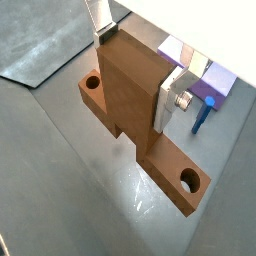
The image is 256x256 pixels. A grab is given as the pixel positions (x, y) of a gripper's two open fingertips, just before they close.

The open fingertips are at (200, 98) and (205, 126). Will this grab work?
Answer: Yes

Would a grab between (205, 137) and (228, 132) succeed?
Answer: No

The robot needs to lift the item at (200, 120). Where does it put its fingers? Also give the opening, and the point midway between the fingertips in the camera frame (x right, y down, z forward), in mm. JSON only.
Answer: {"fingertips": [[196, 105], [212, 117]], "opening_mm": 43, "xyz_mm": [194, -30, 381]}

